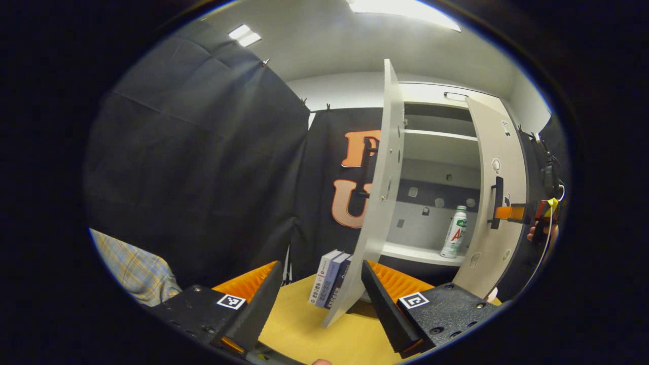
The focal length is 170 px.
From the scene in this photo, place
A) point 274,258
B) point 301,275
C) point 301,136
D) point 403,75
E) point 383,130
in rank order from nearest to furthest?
point 383,130
point 274,258
point 301,275
point 301,136
point 403,75

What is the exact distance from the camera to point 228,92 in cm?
50.1

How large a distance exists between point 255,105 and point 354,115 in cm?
73.6

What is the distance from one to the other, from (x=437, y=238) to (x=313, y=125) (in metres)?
1.197

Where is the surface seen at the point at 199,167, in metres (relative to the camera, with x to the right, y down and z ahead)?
(-0.450, -0.071, 0.457)

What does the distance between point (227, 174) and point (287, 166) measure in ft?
1.411

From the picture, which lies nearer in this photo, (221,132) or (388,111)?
(388,111)

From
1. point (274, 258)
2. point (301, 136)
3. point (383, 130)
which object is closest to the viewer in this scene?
point (383, 130)

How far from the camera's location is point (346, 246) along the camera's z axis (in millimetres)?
921

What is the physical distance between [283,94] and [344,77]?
1.723 m

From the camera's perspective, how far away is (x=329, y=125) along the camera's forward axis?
1186 millimetres

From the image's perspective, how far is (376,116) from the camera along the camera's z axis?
3.354ft

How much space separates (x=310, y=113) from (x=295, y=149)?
1.469ft

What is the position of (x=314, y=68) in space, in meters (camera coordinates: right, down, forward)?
(-0.164, -2.167, 2.009)

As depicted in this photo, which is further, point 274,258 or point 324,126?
point 324,126

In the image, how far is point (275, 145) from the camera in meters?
0.856

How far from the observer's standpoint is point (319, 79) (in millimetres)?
2153

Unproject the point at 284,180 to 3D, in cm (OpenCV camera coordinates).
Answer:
(-23.7, -3.2, 95.2)

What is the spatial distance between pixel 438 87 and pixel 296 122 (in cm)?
91.1

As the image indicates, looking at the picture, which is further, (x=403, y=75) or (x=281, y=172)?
(x=403, y=75)

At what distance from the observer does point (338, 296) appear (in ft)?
0.691

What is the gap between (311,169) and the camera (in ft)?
3.554

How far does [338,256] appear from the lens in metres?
0.548
